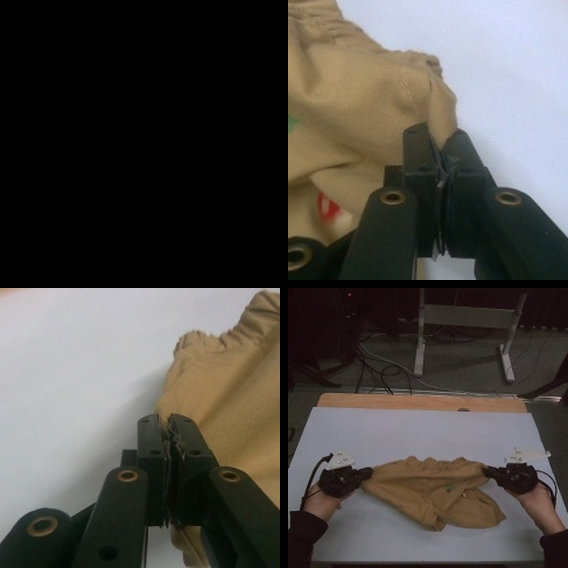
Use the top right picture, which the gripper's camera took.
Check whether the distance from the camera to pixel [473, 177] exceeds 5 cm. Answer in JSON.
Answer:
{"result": true}
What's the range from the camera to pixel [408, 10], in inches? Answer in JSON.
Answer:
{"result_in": 12.6}
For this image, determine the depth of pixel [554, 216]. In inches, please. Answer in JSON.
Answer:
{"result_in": 7.8}
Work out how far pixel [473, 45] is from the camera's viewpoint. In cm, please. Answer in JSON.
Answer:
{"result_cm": 29.0}
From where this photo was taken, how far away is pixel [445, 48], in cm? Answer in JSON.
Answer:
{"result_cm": 28.6}
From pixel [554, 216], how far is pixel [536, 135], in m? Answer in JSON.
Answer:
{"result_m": 0.062}
